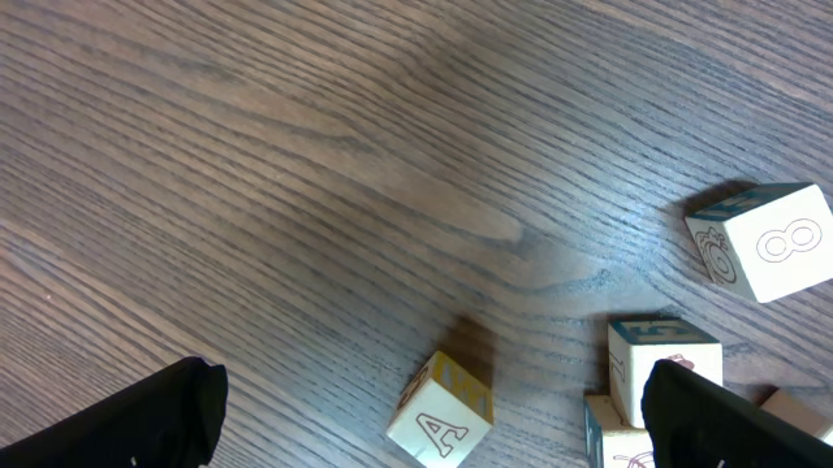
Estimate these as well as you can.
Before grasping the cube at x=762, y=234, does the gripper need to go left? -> No.
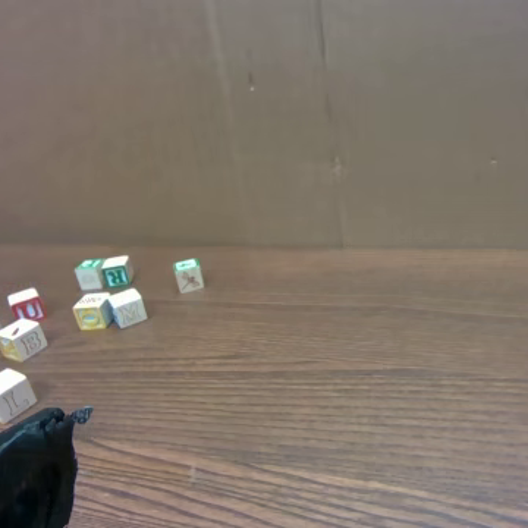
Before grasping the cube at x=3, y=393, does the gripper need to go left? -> Yes.
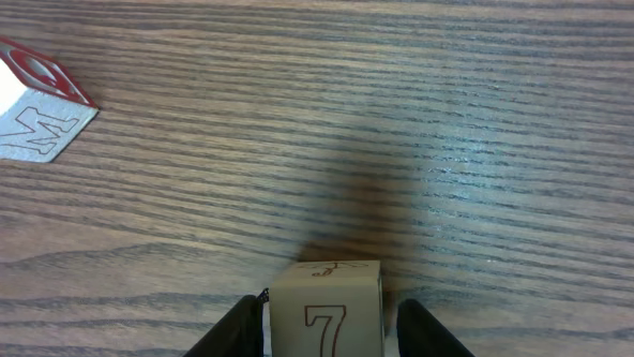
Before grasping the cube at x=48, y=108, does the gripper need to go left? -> Yes.
